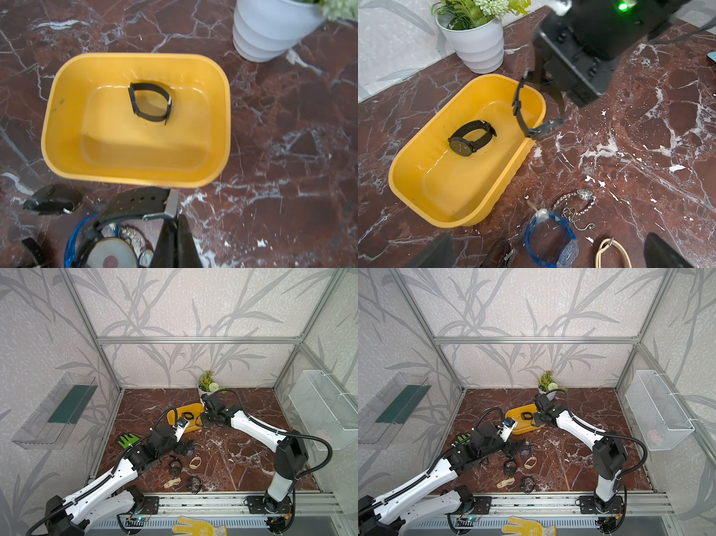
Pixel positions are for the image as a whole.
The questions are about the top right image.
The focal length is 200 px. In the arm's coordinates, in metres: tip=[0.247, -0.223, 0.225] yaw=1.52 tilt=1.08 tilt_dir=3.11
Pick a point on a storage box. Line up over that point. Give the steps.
Storage box: pixel (452, 192)
Where the gripper would land: (555, 265)
Offset right in the image ≈ -0.170 m
Offset up in the image ≈ 0.097 m
Image right, in the arm's axes = (cos(yaw), sin(yaw)) = (cos(1.52), sin(1.52)) = (0.051, 0.999)
Image up, in the arm's axes = (-sin(yaw), cos(yaw)) = (-0.999, 0.051)
Move = offset right × image right + offset up × image up = -0.170 × (0.051, 0.999) + 0.097 × (-0.999, 0.051) = (-0.106, -0.165) m
Target = tip + move = (0.247, -0.223) + (-0.106, -0.165) = (0.141, -0.388) m
Length of the move = √((-0.106)² + (-0.165)²) = 0.196 m
Lined up already (within 0.02 m)? 0.196 ≥ 0.02, so no
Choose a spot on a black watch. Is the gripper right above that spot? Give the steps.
Black watch: pixel (461, 147)
Where the gripper would land: (555, 265)
Offset right in the image ≈ -0.160 m
Offset up in the image ≈ 0.161 m
Image right, in the arm's axes = (cos(yaw), sin(yaw)) = (cos(1.52), sin(1.52)) = (0.051, 0.999)
Image up, in the arm's axes = (-sin(yaw), cos(yaw)) = (-0.999, 0.051)
Move = offset right × image right + offset up × image up = -0.160 × (0.051, 0.999) + 0.161 × (-0.999, 0.051) = (-0.169, -0.152) m
Target = tip + move = (0.247, -0.223) + (-0.169, -0.152) = (0.078, -0.375) m
Length of the move = √((-0.169)² + (-0.152)²) = 0.227 m
Lined up (within 0.02 m)? 0.227 ≥ 0.02, so no
